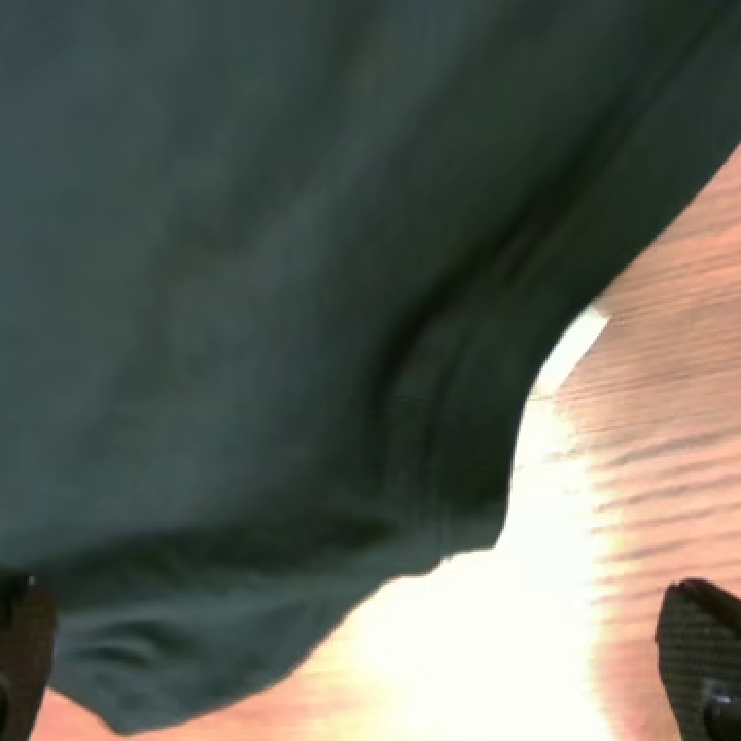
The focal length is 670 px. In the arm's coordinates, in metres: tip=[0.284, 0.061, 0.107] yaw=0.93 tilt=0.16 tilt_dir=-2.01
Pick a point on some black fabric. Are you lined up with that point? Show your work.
Black fabric: pixel (157, 258)
Going straight down, the gripper lands at: (420, 311)
Error right in the image ~ -0.082 m
Error up in the image ~ 0.011 m
Image right, in the arm's axes = (cos(yaw), sin(yaw)) = (cos(0.93), sin(0.93)) = (0.598, 0.802)
Image up, in the arm's axes = (-sin(yaw), cos(yaw)) = (-0.802, 0.598)
Move = error right * image right + error up * image up = -0.082 * (0.598, 0.802) + 0.011 * (-0.802, 0.598) = (-0.058, -0.059) m
New position = tip + move = (0.284, 0.061) + (-0.058, -0.059) = (0.226, 0.002) m
Distance to move = sqrt((-0.058)**2 + (-0.059)**2) = 0.083 m
Lined up (within 0.02 m)? 0.083 >= 0.02, so no
